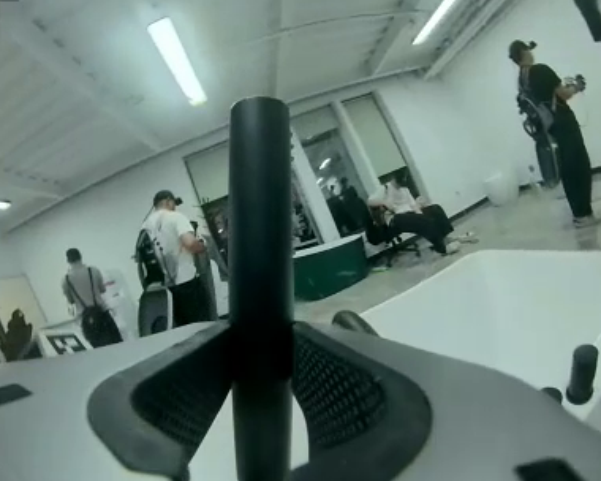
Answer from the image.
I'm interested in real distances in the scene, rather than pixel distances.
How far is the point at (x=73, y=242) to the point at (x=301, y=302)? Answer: 3.43m
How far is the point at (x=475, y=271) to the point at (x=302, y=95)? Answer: 3.19m
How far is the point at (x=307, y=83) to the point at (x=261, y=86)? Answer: 0.72m
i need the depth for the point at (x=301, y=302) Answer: 2.81m
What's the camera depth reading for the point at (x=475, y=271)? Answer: 0.84m
